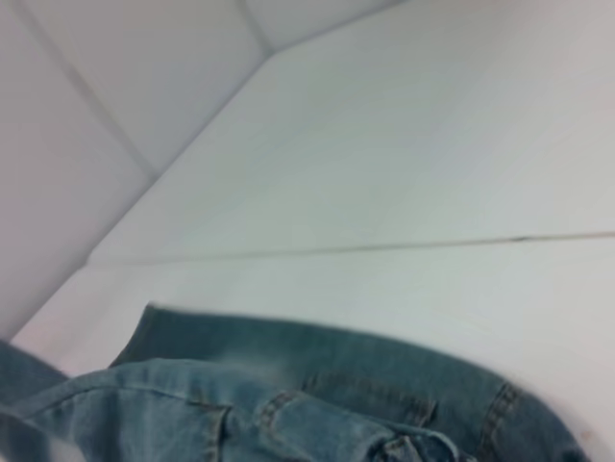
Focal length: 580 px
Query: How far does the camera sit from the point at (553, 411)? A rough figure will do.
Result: 308 millimetres
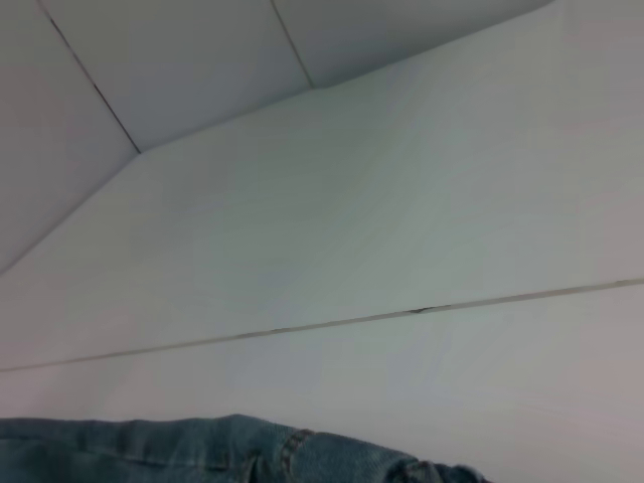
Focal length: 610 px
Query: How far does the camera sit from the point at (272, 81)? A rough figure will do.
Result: 880 millimetres
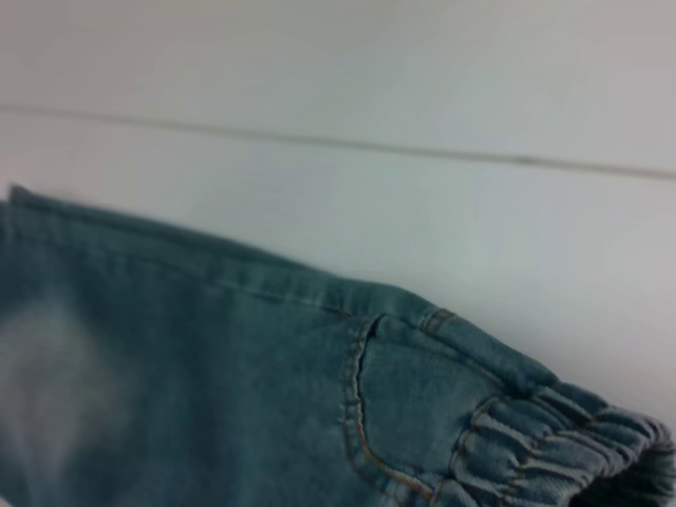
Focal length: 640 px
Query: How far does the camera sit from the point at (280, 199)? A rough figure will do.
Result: 410 millimetres
